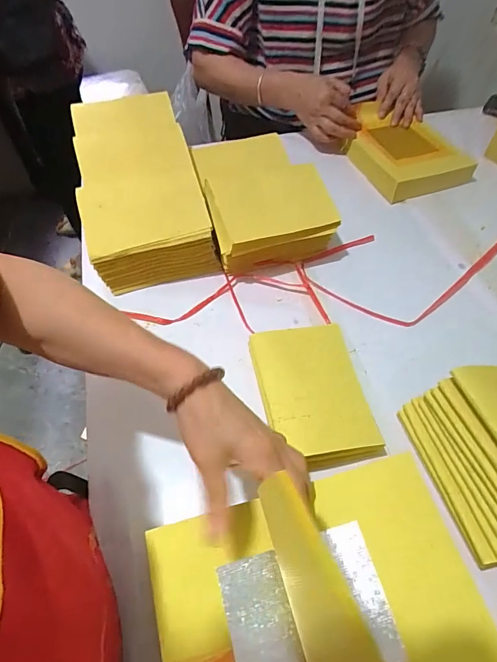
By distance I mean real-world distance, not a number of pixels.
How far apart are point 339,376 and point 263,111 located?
77.1cm

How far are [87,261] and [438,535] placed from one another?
491mm

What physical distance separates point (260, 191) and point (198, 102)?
653mm

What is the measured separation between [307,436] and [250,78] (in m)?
0.774

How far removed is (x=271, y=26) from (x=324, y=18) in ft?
0.364

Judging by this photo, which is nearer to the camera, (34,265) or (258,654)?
(258,654)

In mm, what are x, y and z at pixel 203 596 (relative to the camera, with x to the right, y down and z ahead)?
(-33, 195, 294)

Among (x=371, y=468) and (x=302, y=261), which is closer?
(x=371, y=468)

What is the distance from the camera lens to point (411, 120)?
0.794 metres

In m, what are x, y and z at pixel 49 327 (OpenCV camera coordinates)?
(-0.155, -0.002, 0.312)

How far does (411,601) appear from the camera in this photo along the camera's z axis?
0.980 ft

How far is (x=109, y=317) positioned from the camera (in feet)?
1.038

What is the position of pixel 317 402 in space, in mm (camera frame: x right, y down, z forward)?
(74, 77, 435)

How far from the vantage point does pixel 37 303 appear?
0.314 metres

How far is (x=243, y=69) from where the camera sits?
2.727 ft

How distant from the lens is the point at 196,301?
0.565 m

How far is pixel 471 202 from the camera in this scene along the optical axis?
70.1 centimetres

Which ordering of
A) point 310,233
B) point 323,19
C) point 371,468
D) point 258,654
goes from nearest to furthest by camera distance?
point 258,654 < point 371,468 < point 310,233 < point 323,19

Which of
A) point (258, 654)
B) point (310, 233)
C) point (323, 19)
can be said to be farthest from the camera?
point (323, 19)

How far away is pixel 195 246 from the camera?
0.556 metres

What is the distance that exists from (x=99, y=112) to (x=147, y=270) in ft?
0.973

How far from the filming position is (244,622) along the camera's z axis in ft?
0.952
